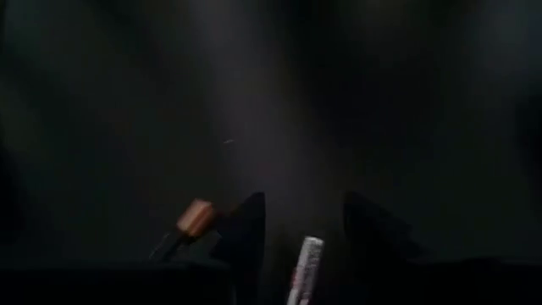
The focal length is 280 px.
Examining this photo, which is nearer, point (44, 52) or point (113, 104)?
point (113, 104)

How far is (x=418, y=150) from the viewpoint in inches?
5.94

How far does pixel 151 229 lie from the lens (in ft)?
0.500

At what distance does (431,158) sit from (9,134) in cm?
27.7

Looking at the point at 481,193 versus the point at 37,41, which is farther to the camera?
the point at 37,41

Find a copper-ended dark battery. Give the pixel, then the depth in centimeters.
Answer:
(193, 217), 14.1 centimeters

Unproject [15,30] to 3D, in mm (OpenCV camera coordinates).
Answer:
(-228, -109, 244)

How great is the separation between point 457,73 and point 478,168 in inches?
2.44

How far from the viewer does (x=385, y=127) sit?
0.159 meters

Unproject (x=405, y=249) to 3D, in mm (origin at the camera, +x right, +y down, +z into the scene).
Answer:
(30, 22, 62)

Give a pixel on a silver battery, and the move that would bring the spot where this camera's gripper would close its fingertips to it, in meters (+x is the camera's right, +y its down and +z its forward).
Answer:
(306,263), offset (0.006, 0.034, 0.024)

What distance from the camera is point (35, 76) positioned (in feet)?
0.707

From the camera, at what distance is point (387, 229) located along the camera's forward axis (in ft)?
0.240

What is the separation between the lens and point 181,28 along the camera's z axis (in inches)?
8.47

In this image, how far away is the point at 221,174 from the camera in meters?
0.160

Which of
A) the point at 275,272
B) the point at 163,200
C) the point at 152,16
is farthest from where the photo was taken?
the point at 152,16

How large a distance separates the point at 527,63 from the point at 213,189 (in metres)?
0.200

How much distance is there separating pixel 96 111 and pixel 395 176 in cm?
19.9

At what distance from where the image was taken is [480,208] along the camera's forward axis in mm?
135
